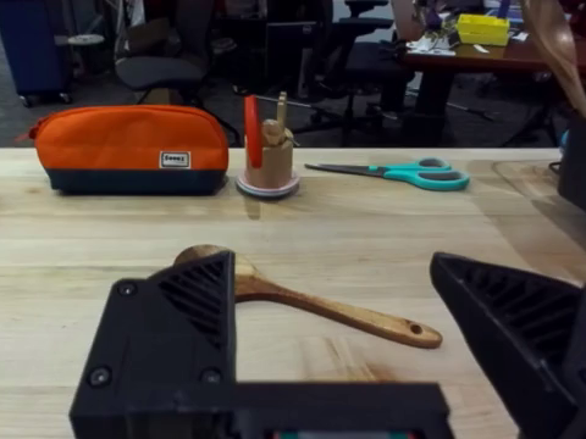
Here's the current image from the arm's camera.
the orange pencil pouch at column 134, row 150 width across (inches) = 4.1
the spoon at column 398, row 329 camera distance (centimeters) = 36.7
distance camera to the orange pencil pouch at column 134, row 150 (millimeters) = 533
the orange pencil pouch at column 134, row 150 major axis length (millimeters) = 230
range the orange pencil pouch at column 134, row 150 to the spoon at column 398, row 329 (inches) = 13.8
